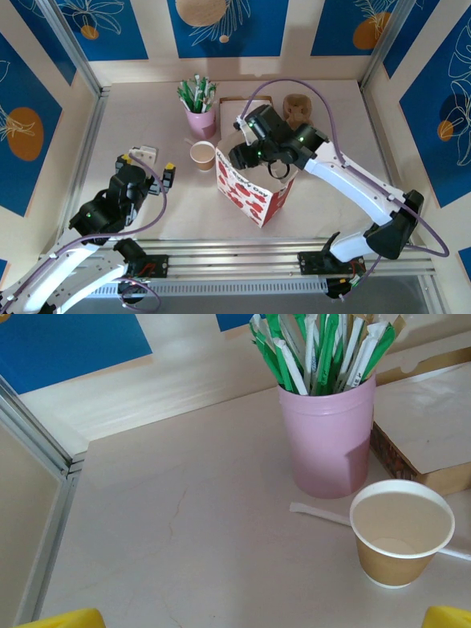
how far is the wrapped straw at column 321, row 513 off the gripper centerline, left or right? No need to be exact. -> Right: 8 centimeters
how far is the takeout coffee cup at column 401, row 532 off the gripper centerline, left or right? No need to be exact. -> Right: 16 centimeters
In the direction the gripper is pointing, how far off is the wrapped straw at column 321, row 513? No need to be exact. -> 30 centimeters
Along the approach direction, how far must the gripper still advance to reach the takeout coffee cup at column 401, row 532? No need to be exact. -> 24 centimeters
